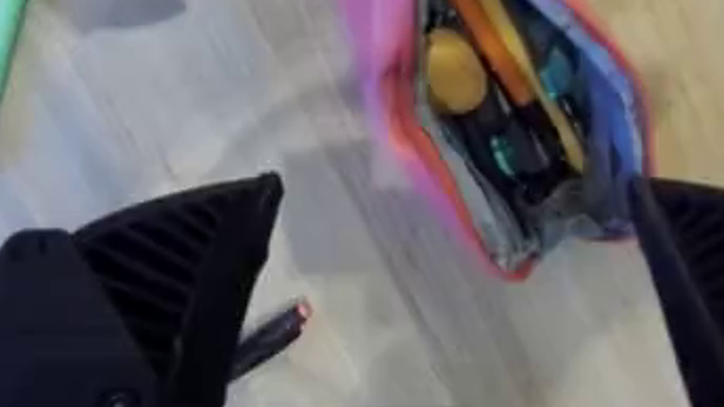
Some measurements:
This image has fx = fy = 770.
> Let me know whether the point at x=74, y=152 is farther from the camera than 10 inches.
Yes
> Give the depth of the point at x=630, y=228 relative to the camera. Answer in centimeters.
34.7 centimeters
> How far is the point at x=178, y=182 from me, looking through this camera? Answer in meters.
0.410 meters
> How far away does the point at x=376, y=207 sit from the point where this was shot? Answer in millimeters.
411 millimeters
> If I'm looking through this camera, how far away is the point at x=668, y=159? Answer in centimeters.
39.9 centimeters
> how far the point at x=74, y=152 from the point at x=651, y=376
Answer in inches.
13.0 inches
